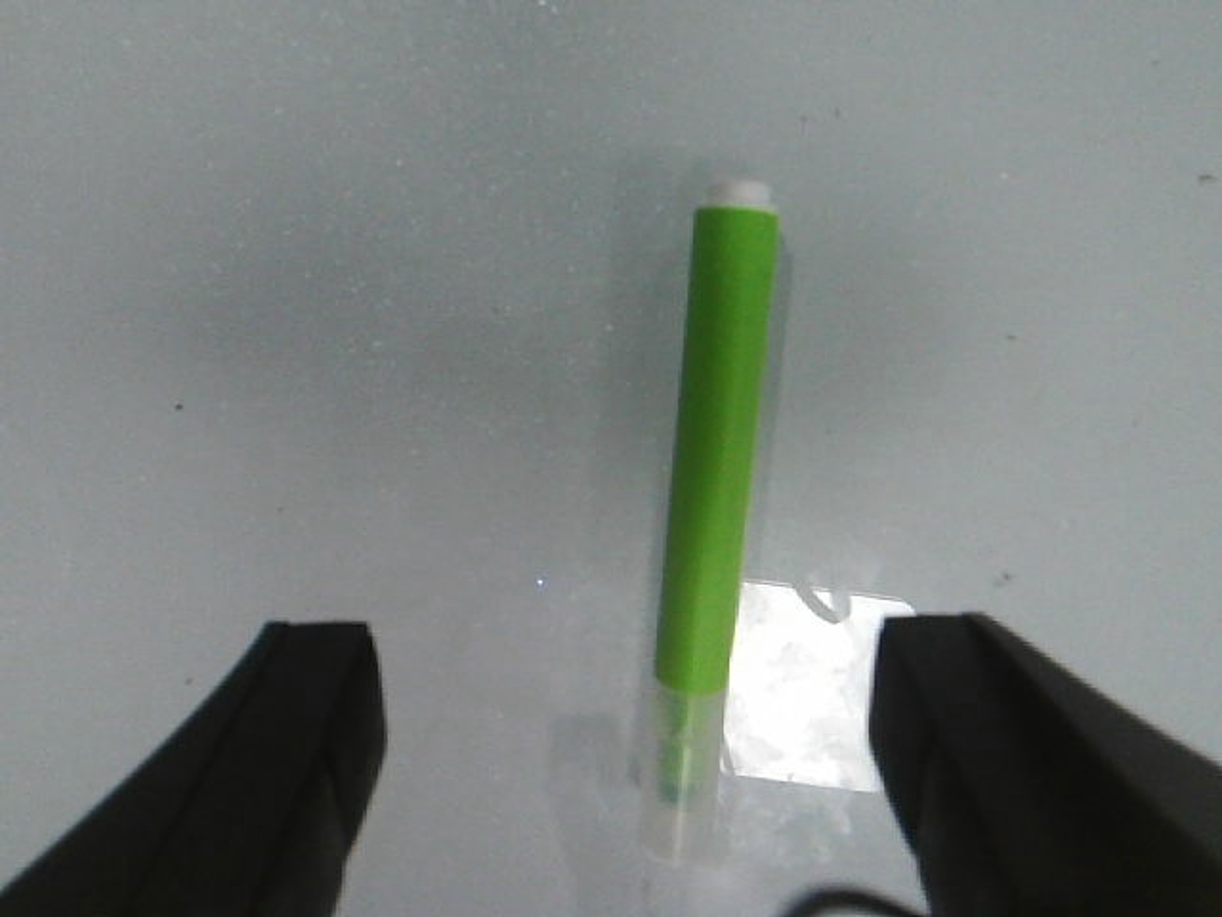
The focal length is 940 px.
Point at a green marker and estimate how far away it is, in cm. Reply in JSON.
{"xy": [736, 230], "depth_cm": 16.8}
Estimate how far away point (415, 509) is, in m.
0.195
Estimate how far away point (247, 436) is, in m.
0.195
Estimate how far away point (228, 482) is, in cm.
19.7
